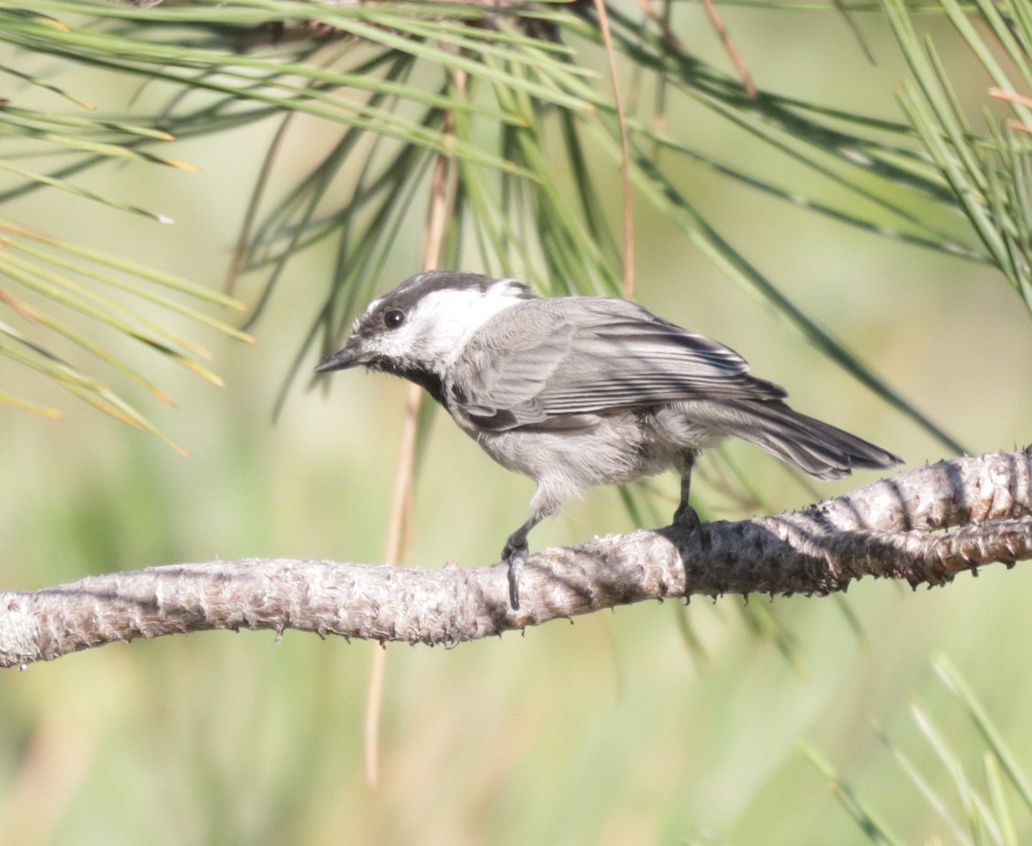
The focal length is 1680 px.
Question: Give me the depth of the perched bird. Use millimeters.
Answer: 340

